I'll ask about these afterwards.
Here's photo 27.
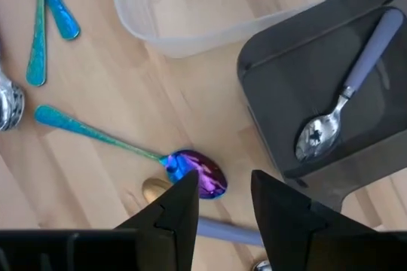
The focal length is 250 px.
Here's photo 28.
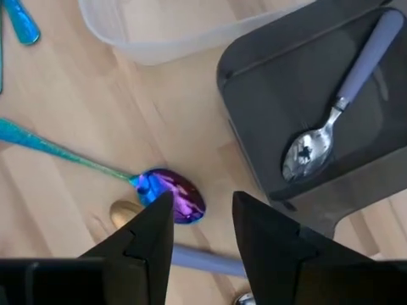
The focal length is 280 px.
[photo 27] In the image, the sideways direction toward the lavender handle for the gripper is right.
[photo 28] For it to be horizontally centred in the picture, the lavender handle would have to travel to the left.
